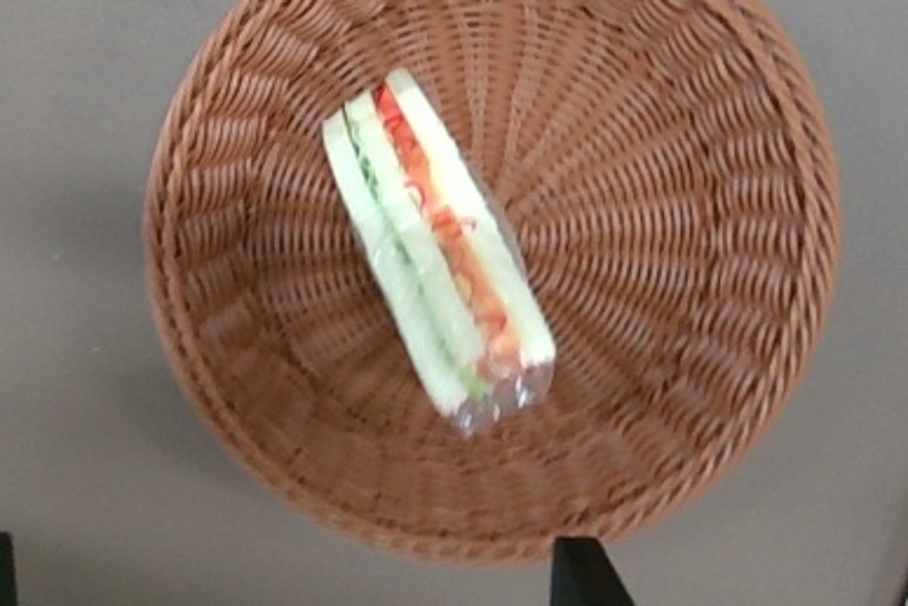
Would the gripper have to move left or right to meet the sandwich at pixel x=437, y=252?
Right for the sandwich at pixel x=437, y=252.
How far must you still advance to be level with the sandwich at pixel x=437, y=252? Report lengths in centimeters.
Around 18.9 centimeters to go.
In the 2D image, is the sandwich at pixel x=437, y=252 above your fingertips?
Yes.
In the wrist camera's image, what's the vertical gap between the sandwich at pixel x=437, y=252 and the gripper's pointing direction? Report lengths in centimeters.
Estimate: 2.3 centimeters up.
